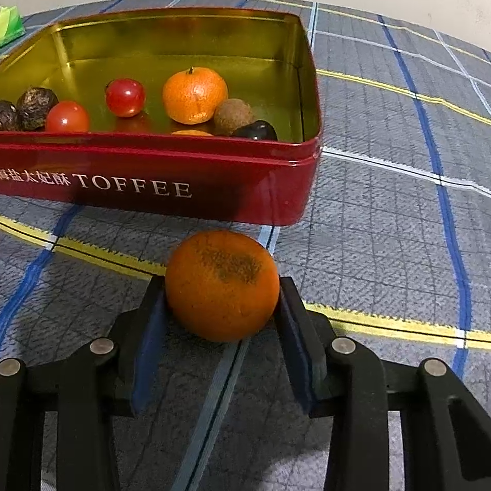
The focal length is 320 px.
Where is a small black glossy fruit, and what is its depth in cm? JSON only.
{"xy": [262, 128], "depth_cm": 16.8}
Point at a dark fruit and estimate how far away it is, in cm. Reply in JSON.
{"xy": [34, 105], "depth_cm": 19.8}
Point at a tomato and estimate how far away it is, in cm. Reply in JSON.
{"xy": [123, 94], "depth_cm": 19.7}
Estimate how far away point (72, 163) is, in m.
0.14
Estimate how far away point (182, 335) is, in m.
0.12
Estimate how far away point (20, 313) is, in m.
0.12
